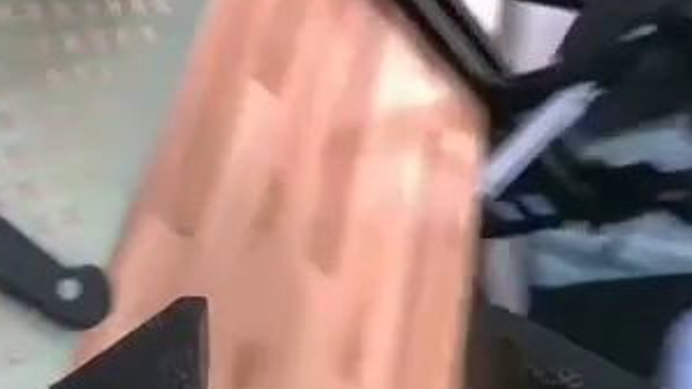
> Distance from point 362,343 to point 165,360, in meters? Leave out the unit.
0.518
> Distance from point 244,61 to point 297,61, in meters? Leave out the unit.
0.062
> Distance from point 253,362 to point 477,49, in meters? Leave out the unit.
0.462
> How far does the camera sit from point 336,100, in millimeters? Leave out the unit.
623
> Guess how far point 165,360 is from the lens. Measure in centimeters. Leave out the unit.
8.1
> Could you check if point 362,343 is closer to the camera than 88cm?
yep
